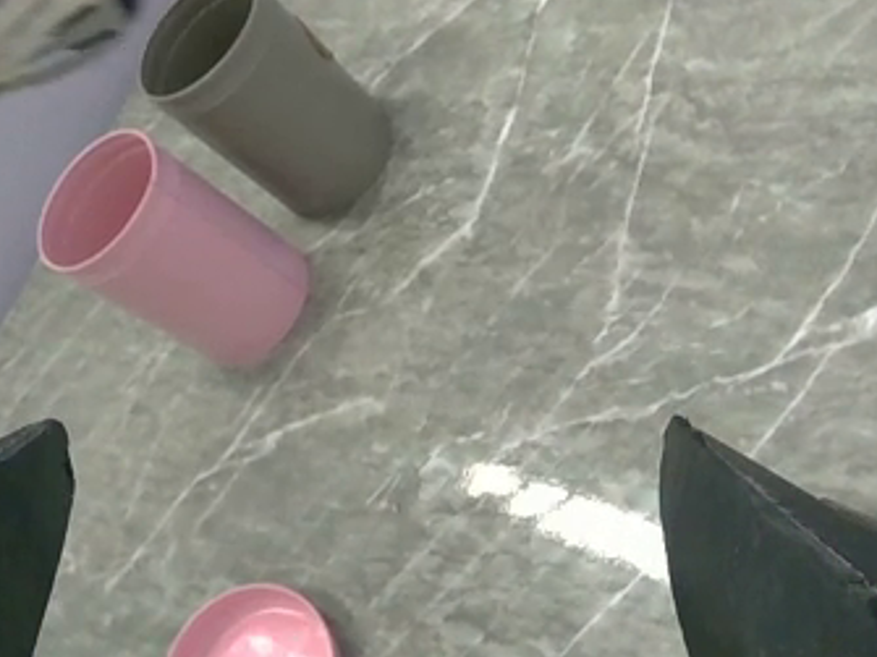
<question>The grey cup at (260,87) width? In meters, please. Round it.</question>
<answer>~0.10 m</answer>
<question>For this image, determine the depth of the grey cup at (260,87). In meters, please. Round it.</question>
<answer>~0.67 m</answer>
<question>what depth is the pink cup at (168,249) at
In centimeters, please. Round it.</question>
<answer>~64 cm</answer>
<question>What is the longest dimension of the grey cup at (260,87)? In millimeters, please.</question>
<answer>~188 mm</answer>
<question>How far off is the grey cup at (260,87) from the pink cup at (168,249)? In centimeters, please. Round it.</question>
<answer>~12 cm</answer>
